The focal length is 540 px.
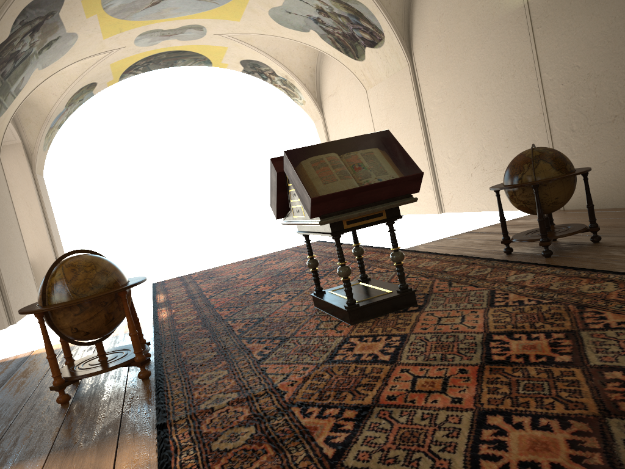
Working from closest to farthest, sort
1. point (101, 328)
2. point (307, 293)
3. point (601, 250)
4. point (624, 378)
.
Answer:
point (624, 378)
point (101, 328)
point (601, 250)
point (307, 293)

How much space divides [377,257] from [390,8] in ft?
25.2

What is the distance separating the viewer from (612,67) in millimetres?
8840

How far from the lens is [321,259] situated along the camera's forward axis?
36.9ft

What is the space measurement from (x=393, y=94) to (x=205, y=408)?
1354cm

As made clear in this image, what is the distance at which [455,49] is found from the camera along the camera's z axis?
12.8 meters

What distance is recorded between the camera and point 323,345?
17.1 ft

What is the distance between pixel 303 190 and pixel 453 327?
6.37 ft

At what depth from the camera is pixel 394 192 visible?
5608 millimetres

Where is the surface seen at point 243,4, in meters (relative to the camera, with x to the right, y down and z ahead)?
(-2.06, -7.14, 16.07)

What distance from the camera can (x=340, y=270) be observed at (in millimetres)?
5681

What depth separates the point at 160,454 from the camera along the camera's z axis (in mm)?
3617

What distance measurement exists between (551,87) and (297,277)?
5.96 meters

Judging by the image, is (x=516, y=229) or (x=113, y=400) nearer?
(x=113, y=400)

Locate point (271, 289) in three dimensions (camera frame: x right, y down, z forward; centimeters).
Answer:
(-67, 74, 896)

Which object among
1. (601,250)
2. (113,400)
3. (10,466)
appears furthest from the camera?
(601,250)

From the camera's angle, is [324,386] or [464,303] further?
[464,303]

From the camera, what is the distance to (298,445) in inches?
130

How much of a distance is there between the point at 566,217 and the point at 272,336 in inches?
250

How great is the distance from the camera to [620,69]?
343 inches

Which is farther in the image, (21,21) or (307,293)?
(21,21)

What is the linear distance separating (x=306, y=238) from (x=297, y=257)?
5.70 m

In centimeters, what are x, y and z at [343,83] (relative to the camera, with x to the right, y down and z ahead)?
(114, -585, 1955)
